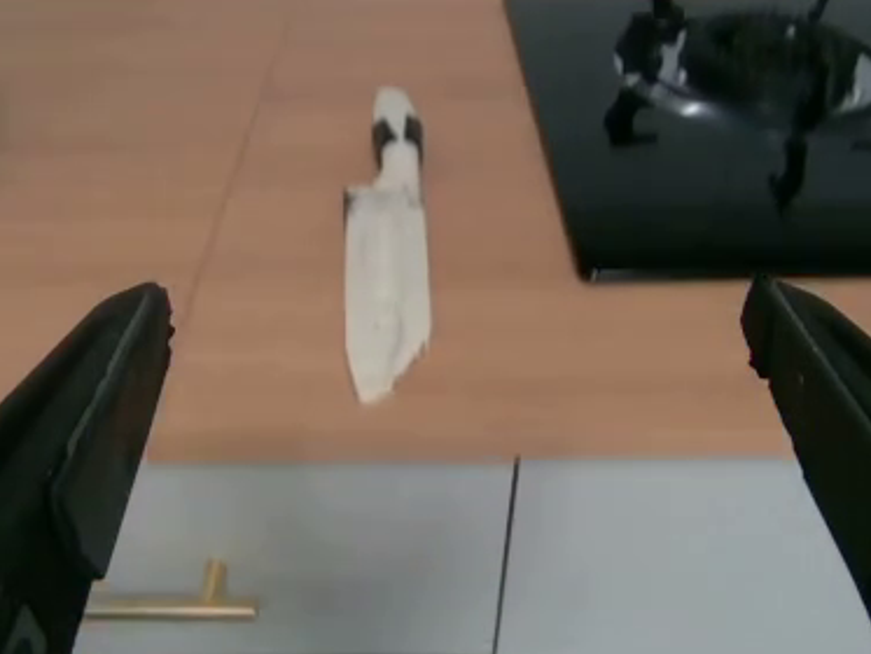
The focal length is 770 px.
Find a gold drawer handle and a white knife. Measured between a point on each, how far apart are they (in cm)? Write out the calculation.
Gold drawer handle: pixel (141, 608), depth ≈ 39.4 cm
White knife: pixel (386, 204), depth ≈ 39.9 cm
Gap across the image ≈ 24.5 cm
Depth gap = 39.9 − 39.4 = 0.5 cm
Distance = √(gap across the image² + depth gap²) = √(24.5² + 0.5²) = 24.5 cm
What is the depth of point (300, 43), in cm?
57.2
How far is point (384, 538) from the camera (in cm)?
36.3
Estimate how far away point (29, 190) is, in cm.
43.8
